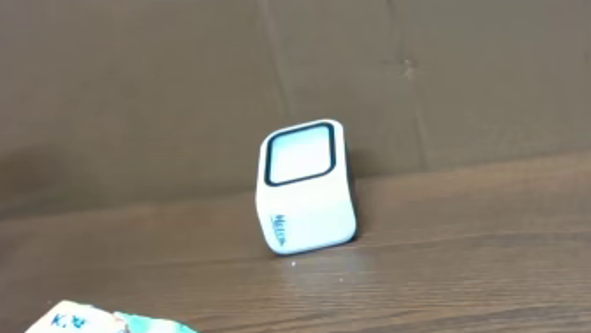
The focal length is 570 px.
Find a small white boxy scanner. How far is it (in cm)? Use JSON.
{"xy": [306, 207], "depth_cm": 53.1}
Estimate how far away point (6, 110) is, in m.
0.818
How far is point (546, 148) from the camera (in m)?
0.605
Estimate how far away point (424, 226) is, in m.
0.536
